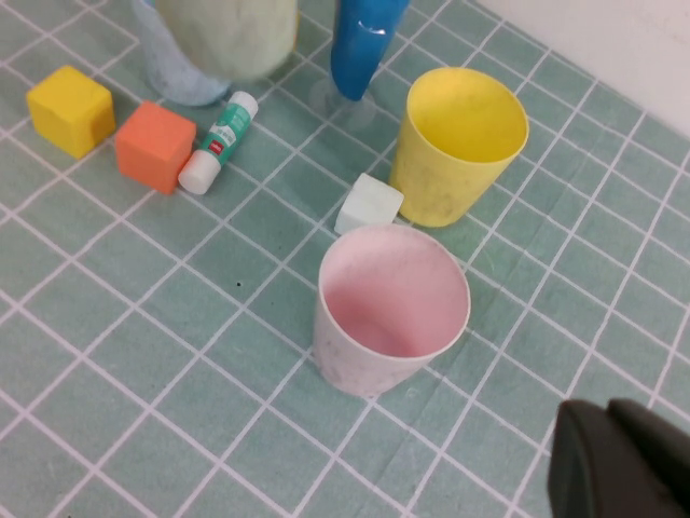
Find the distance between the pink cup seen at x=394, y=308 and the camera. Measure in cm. 39.8 cm
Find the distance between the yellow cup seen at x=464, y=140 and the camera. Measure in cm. 45.9 cm
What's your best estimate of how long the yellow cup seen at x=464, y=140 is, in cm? 10.6 cm
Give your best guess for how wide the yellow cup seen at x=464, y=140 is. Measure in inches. 2.9 in
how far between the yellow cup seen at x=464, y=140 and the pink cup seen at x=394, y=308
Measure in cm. 14.0 cm
